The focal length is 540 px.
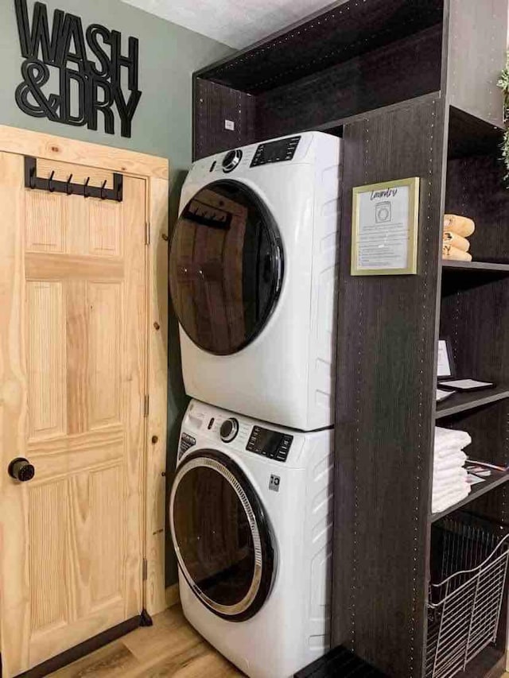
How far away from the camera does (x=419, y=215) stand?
1.53 metres

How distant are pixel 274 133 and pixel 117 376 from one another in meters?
1.30

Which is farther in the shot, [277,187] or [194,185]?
[194,185]

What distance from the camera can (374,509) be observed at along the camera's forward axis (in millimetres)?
1710

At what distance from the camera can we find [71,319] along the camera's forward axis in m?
2.00

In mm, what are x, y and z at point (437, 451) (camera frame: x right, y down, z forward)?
(578, 356, 1701)

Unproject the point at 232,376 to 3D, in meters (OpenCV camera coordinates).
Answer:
(-0.08, 0.13, 1.90)

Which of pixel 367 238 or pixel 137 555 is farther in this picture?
pixel 137 555

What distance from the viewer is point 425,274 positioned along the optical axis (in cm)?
153

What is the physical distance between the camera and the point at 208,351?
1956mm

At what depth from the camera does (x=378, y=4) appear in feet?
5.78

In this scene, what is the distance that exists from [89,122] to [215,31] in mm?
713

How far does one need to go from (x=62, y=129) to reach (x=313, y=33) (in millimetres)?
965

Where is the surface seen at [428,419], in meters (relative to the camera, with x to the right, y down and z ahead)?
(0.50, 0.23, 1.54)

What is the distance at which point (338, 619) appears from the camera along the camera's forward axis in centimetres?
185

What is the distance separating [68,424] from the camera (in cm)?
203

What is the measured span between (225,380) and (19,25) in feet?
4.49

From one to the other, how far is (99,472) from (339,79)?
1.87 metres

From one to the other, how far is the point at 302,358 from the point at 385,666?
1.01 metres

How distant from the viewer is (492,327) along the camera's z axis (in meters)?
2.05

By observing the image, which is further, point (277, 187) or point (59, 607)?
point (59, 607)
